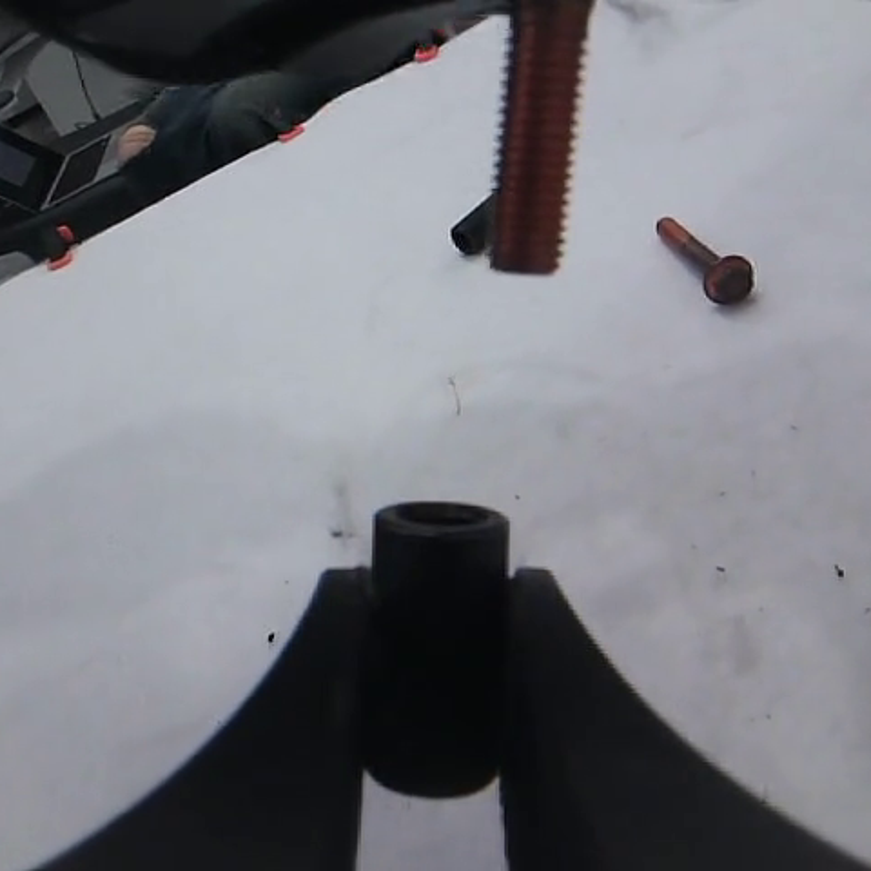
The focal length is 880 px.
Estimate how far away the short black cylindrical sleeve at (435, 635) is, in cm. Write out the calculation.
True size ≈ 3.6 cm
Edges: (425, 797), (444, 500)
Apparent size = √((444 − 425)² + (797 − 500)²) = 298 px
Depth = focal length × true size ÷ apparent size = 880 × 3.6 ÷ 298 = 10.6 cm
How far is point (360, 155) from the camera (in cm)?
61.6
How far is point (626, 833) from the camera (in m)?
0.064
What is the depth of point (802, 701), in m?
0.232
